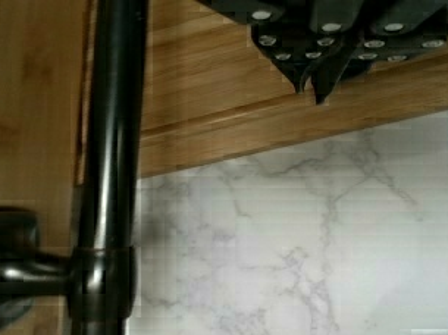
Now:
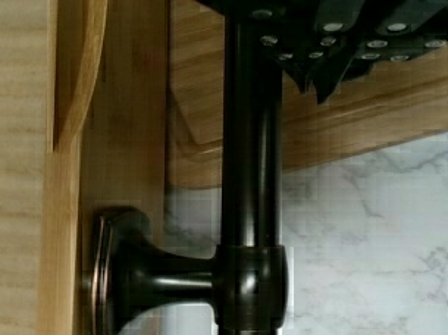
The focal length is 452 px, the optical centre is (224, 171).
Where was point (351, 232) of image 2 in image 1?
[222, 229]
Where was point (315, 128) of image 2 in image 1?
[189, 132]
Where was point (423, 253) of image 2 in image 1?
[283, 251]
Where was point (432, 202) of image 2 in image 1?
[295, 205]
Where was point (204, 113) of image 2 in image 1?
hidden
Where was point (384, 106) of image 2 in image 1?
[251, 114]
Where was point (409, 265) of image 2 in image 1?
[270, 262]
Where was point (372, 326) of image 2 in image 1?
[235, 316]
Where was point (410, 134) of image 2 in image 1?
[274, 141]
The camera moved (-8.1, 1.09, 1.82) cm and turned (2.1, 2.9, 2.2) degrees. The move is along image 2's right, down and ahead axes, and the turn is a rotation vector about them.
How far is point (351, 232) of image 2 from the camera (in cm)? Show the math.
Match in image 1: (222, 229)
Lens distortion: small
Without the rotation = (222, 229) rotated by (-2.1, -2.9, -2.2) degrees = (202, 246)
Parallax in x = 202 - 351 = -149 px
Pixels from centre = 202 - 224 = -22 px
Depth = (focal length × move right - pixels from centre × move ahead) / parallax = (452 × (-8.1) - (-22) × 1.82) / (-149) = (-3661.2 - (-40.04)) / (-149) = -3621.16 / (-149) = 24.3 cm
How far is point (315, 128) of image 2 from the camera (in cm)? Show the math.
Match in image 1: (189, 132)
Lens distortion: small
Without the rotation = (189, 132) rotated by (-2.1, -2.9, -2.2) degrees = (165, 150)
Parallax in x = 165 - 315 = -150 px
Pixels from centre = 165 - 224 = -59 px
Depth = (focal length × move right - pixels from centre × move ahead) / parallax = (452 × (-8.1) - (-59) × 1.82) / (-150) = (-3661.2 - (-107.38)) / (-150) = -3553.82 / (-150) = 23.7 cm
